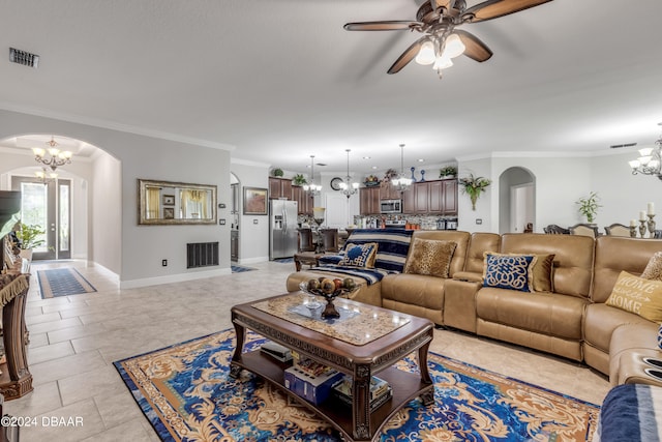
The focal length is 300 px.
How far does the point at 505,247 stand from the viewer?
10.4ft

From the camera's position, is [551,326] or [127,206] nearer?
[551,326]

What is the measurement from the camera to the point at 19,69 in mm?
2963

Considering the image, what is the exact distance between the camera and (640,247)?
8.02ft

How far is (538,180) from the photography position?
668 centimetres

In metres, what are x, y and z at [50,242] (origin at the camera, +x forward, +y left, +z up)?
(8.19, 7.64, -0.59)

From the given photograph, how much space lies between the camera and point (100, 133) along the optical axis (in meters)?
4.61

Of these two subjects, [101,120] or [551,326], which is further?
[101,120]

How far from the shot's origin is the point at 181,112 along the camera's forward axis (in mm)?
4156

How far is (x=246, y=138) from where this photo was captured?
17.9 feet

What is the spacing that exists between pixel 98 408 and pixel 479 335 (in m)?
3.04

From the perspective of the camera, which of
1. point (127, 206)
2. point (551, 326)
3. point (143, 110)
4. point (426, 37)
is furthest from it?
point (127, 206)

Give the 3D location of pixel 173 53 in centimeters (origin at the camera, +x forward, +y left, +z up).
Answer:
(267, 140, 149)

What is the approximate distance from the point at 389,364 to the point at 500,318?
1630 mm

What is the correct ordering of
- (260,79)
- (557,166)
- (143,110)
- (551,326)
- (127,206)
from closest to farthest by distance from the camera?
(551,326) < (260,79) < (143,110) < (127,206) < (557,166)

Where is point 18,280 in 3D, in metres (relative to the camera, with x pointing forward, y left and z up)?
(1.91, 1.98, -0.37)

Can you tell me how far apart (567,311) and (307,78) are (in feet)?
10.3

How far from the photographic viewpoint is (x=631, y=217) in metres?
6.29

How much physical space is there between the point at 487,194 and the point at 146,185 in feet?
22.6

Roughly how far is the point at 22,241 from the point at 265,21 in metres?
5.16

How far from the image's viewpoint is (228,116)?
431 centimetres

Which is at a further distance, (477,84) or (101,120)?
(101,120)

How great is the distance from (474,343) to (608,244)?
4.73ft
